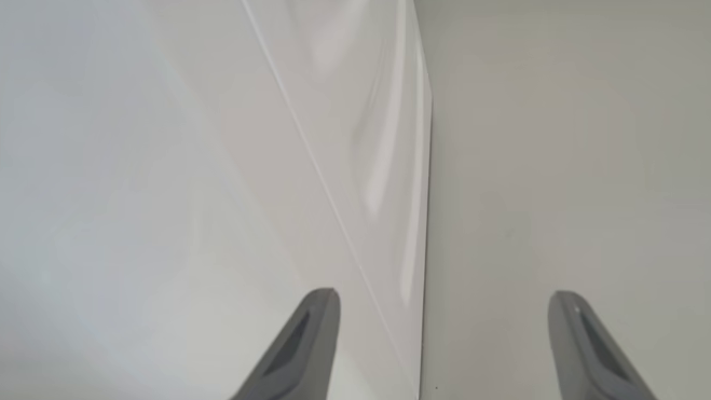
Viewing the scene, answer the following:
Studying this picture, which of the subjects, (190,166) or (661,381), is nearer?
(190,166)

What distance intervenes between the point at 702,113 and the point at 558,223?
20.9cm

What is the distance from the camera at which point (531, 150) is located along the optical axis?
534mm

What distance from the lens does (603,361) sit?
81mm

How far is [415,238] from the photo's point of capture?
1.363 feet

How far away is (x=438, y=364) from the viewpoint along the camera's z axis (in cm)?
39.6

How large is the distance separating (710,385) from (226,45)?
1.208ft

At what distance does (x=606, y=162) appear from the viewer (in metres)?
0.49

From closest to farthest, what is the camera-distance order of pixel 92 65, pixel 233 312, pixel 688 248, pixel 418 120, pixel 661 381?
1. pixel 92 65
2. pixel 233 312
3. pixel 661 381
4. pixel 688 248
5. pixel 418 120

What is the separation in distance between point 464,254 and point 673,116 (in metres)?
0.27

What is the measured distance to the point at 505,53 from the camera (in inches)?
26.06

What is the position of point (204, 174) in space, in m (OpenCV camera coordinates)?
(-0.040, -0.007, 0.148)

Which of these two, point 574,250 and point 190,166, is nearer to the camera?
point 190,166

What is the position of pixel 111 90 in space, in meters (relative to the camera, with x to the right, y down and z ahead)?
(-0.055, -0.025, 0.128)

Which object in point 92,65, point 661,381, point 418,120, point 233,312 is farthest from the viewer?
point 418,120

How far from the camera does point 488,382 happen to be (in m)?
0.38

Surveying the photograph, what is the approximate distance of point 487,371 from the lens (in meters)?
0.38

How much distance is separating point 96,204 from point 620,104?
535 mm

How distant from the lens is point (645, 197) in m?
0.45

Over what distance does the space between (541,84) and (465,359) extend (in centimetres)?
35.5

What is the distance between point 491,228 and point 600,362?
40.7 centimetres

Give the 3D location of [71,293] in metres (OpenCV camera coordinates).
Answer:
(-0.100, 0.034, 0.201)
